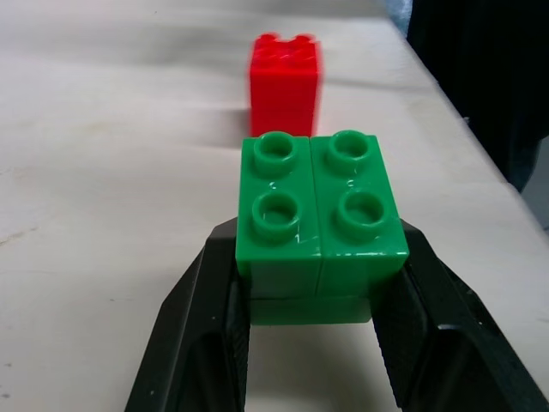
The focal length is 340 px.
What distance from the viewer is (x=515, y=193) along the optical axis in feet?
0.462

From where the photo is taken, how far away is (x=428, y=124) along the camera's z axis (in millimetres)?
172

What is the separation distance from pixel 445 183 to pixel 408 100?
0.214ft

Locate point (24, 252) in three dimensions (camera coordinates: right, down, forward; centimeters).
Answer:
(-8.6, 1.6, 11.5)

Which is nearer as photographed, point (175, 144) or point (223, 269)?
point (223, 269)

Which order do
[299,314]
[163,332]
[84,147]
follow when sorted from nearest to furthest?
[163,332], [299,314], [84,147]

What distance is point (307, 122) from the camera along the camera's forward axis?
147mm

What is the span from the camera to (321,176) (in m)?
0.075

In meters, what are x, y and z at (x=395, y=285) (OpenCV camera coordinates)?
(0.026, 0.017, 0.072)

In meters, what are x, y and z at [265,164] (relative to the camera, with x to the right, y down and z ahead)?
(-0.002, -0.009, 0.072)

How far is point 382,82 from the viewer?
199 mm

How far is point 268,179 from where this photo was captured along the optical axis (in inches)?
2.91

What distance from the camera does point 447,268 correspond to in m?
0.070

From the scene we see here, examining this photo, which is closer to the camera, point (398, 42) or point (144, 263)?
point (144, 263)

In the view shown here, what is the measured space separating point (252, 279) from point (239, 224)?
0.038ft

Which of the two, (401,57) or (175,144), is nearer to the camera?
(175,144)

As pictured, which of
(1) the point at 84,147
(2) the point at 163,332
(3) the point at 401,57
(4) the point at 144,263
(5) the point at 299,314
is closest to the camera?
(2) the point at 163,332

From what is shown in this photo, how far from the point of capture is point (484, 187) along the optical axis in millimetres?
142

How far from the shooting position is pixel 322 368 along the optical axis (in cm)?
8.1

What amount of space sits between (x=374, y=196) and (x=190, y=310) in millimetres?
42

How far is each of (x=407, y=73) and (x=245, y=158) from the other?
0.571 ft

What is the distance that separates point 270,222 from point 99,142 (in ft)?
0.394
